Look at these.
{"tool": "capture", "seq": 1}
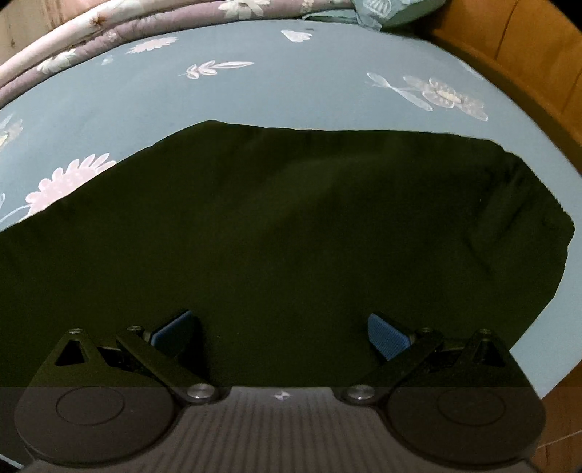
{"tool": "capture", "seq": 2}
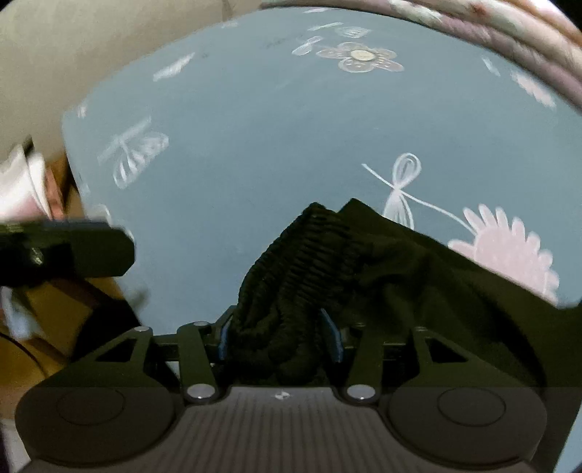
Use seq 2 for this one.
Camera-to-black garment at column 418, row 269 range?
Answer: 15.5 cm
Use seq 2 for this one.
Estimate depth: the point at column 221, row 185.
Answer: 29.4 cm
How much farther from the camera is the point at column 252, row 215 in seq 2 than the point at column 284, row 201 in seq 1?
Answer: 7.8 cm
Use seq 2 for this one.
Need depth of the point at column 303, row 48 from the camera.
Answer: 47.9 cm
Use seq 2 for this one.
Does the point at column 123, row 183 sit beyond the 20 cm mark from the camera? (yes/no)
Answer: yes
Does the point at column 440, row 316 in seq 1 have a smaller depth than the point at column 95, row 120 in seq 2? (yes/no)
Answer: yes
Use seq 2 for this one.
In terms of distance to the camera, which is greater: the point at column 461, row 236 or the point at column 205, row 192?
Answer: the point at column 205, row 192
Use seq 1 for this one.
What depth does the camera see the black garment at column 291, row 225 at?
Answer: 17.9 cm
